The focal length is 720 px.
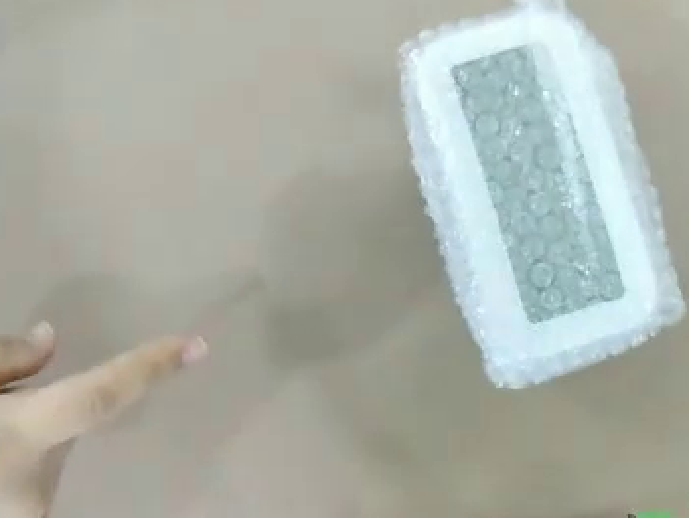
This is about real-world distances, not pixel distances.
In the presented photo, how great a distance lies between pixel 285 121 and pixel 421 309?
0.116 m

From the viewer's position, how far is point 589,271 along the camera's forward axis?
0.879 feet

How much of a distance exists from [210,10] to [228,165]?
0.269 ft

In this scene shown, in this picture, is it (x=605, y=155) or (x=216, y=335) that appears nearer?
(x=605, y=155)

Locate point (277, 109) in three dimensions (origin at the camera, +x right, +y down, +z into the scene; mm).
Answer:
(-34, -75, 356)

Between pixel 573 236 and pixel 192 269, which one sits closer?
pixel 573 236

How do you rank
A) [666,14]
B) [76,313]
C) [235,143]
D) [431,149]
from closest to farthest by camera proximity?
[431,149], [666,14], [235,143], [76,313]

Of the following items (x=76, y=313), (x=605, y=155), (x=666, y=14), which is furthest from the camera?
(x=76, y=313)

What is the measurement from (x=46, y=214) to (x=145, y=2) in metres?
0.132

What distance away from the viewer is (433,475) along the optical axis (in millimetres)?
365

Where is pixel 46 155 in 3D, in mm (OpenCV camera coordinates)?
(-173, -63, 391)

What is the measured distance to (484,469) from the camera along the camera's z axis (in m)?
0.358

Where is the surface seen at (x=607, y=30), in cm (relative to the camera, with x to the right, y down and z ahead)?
(12.1, -11.1, 31.4)

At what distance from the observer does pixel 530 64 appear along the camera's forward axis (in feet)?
0.899

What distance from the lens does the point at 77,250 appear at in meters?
0.394

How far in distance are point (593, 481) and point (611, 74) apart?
20.8cm

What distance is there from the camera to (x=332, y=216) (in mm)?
358

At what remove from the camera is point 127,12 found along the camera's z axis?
36.7 centimetres

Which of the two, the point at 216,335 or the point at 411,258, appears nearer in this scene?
the point at 411,258

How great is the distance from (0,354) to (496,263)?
7.83 inches

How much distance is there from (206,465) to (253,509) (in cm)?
3.7

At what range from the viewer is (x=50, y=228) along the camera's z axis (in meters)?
0.397

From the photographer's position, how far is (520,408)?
349 mm
